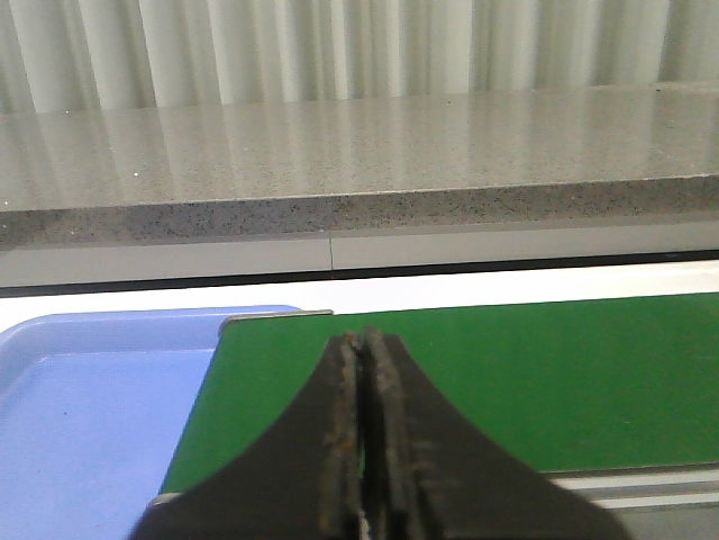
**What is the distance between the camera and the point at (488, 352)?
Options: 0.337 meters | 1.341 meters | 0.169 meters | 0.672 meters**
0.337 meters

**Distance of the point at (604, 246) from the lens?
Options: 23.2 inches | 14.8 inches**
23.2 inches

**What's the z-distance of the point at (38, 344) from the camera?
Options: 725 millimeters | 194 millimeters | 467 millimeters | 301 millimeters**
467 millimeters

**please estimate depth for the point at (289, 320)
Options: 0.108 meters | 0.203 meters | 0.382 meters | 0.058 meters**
0.382 meters

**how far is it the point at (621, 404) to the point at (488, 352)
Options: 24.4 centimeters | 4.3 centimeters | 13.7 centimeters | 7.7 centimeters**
7.7 centimeters

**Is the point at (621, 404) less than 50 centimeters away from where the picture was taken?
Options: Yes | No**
Yes

